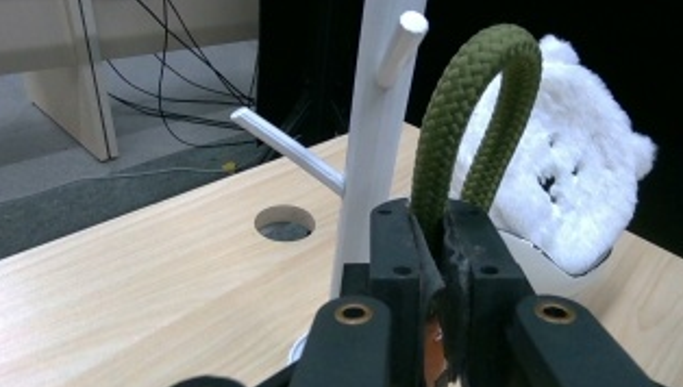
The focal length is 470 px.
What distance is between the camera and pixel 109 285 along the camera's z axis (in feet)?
1.067

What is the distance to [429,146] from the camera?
9.6 centimetres

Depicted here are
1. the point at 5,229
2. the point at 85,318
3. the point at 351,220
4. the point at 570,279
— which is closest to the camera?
the point at 351,220

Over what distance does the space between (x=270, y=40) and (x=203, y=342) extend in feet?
3.998

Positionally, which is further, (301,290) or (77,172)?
(77,172)

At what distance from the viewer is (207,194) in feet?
1.399

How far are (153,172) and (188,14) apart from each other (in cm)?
53.9

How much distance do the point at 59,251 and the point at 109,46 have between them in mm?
1376

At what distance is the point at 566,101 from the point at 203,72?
2318 mm

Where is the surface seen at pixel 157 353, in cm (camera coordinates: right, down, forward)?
(-10.7, 9.4, 28.4)

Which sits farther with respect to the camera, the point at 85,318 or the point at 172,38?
the point at 172,38

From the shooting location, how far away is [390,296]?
0.077m

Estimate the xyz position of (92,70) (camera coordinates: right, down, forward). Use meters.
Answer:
(-0.745, -0.370, 1.504)

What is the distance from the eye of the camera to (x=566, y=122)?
0.938ft

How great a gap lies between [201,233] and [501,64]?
327 mm

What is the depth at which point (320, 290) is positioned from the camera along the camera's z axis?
33.9 cm

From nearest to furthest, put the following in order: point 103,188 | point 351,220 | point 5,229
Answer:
point 351,220 → point 5,229 → point 103,188

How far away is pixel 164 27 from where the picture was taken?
1.559 meters

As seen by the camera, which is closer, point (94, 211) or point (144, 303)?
point (144, 303)

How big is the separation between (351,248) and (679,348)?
0.280 metres

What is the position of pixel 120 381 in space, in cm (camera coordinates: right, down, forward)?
(-12.0, 10.3, 26.8)

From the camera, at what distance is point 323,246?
380 mm

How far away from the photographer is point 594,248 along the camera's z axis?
0.925 ft
